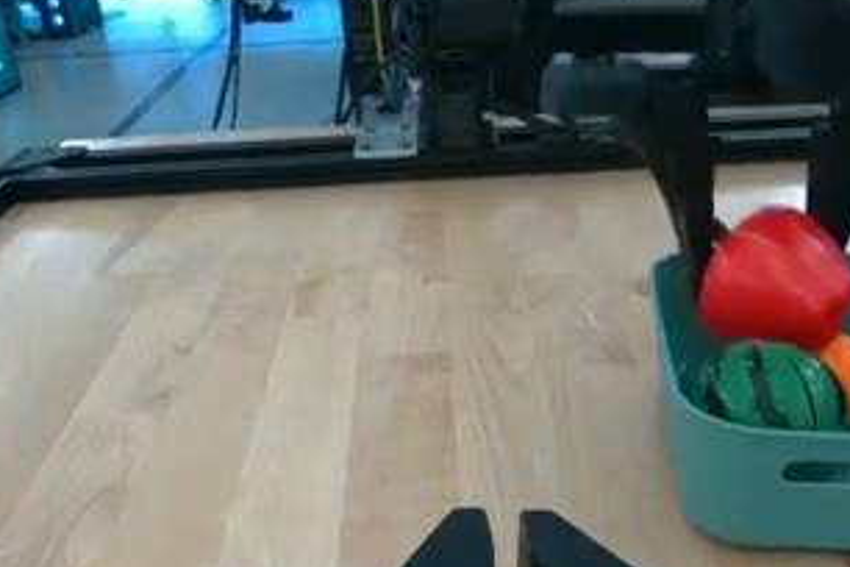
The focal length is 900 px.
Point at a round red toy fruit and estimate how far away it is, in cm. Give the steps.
Location: (781, 282)
Edge pixels: (772, 341), (789, 208)
Size in pixels = √((789 − 772)² + (341 − 208)²) = 134 px
Actual size ≈ 5.4 cm
Depth = focal length × actual size ÷ size in pixels = 900 × 5.4 ÷ 134 = 36.3 cm
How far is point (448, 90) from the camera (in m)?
0.694
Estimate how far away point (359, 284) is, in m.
0.556
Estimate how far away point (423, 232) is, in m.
0.621
